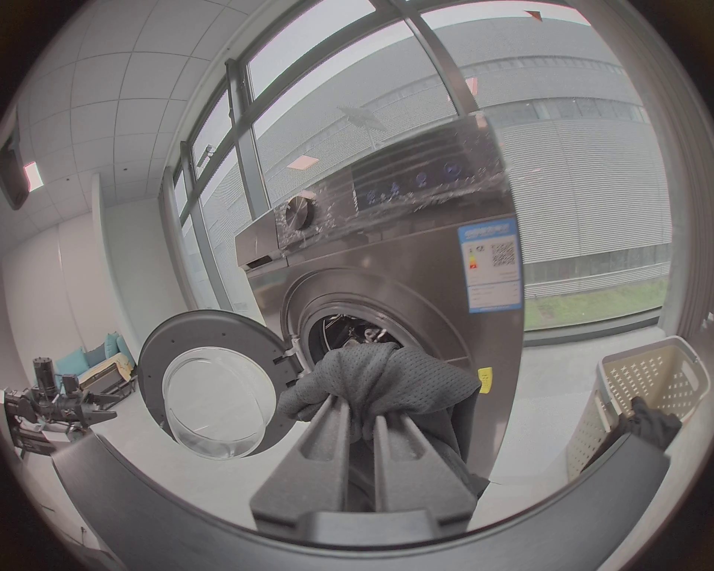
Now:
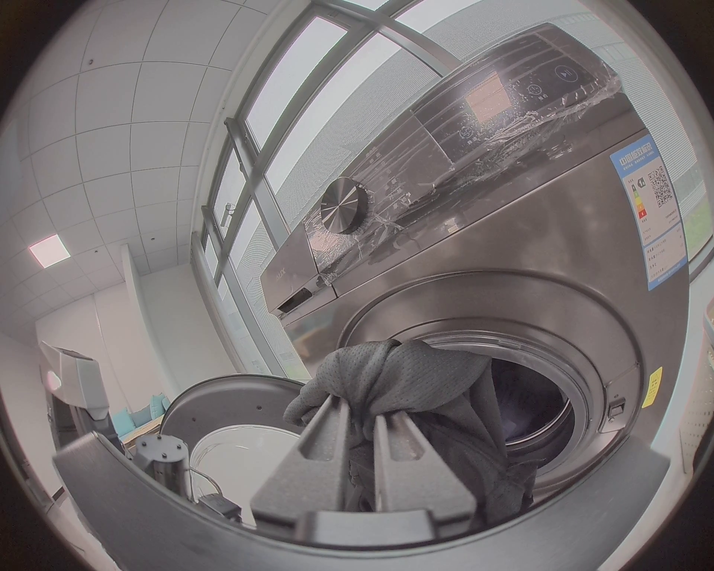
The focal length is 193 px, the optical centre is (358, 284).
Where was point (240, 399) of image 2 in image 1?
[211, 327]
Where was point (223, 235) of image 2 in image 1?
[197, 176]
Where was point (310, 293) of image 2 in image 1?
[271, 259]
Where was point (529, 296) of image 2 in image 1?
[389, 291]
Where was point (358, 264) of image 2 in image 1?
[303, 249]
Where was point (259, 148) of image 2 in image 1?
[253, 98]
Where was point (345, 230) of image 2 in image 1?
[298, 228]
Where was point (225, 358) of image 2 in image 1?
[180, 300]
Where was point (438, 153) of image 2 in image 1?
[353, 203]
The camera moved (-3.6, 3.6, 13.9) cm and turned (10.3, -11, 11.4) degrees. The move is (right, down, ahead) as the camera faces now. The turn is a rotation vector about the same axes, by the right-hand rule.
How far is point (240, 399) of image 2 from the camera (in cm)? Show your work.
Same point in image 1: (211, 327)
Lens distortion: too large to triangulate
Depth by eye ≈ 25.7 cm
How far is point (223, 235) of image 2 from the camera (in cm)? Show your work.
Same point in image 1: (197, 176)
Lens distortion: too large to triangulate
Depth by eye ≈ 231.9 cm
